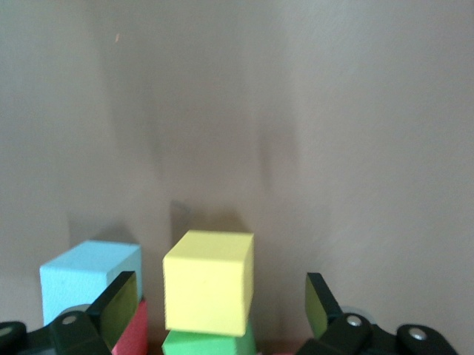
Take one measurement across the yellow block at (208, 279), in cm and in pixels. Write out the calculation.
Real span ~ 8.4 cm
Endpoints: (208, 231), (208, 333)
Span in the image = 333 - 231 = 102 px
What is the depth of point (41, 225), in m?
0.297
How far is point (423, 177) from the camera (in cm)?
23.4
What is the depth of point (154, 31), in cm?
25.0
